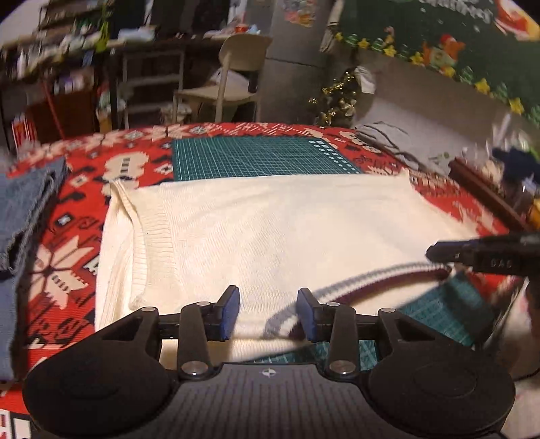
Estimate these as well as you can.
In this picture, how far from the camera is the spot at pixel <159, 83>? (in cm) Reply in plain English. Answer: The z-distance from the camera to the spot at pixel <159, 83> is 145.5 cm.
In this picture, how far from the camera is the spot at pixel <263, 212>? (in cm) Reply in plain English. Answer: The z-distance from the camera to the spot at pixel <263, 212> is 23.8 cm.
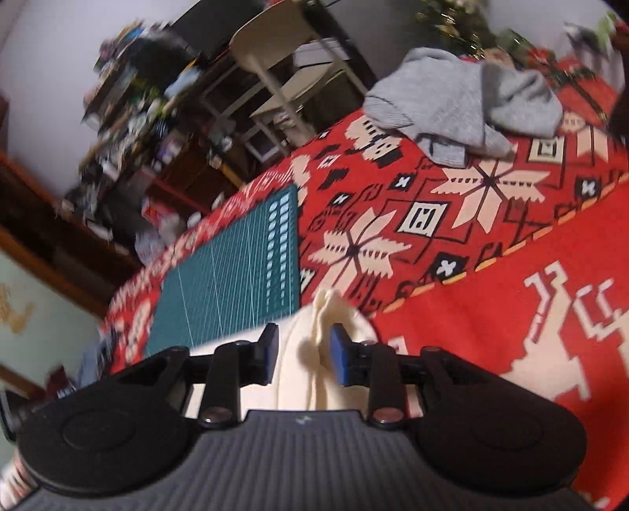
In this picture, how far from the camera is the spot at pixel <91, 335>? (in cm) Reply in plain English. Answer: The z-distance from the camera to the spot at pixel <91, 335> is 151.0 cm.
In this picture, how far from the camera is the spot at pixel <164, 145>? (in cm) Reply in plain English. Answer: The z-distance from the camera to the spot at pixel <164, 145> is 163.4 cm.
